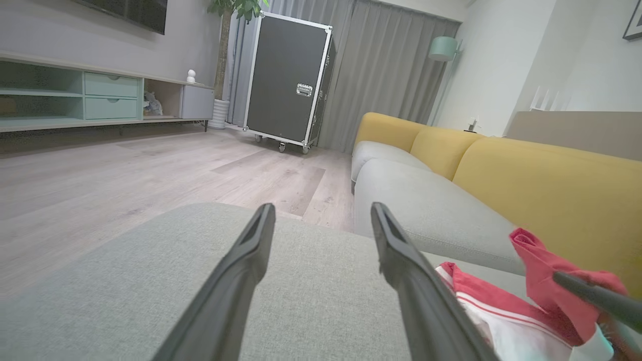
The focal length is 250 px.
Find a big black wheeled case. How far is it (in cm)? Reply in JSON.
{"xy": [286, 80], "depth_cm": 246.9}
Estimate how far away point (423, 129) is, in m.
2.569
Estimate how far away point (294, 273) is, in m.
0.309
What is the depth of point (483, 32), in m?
2.391
